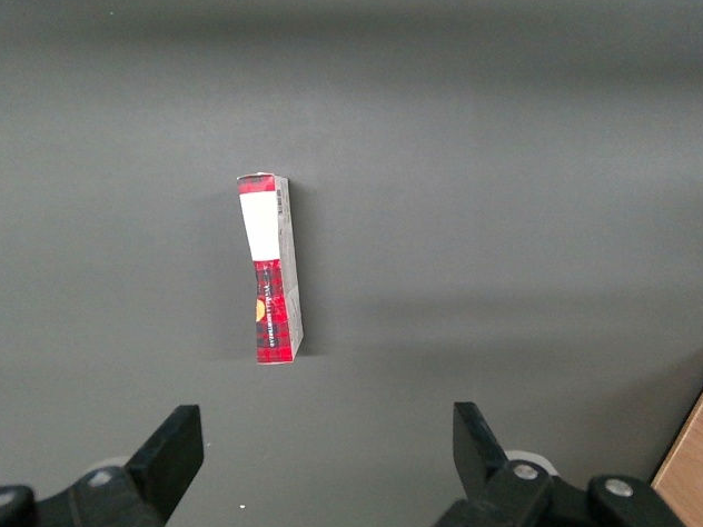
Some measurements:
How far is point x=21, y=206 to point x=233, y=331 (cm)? Around 29.4 cm, point to point.
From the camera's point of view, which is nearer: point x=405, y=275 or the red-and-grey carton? The red-and-grey carton is in front.
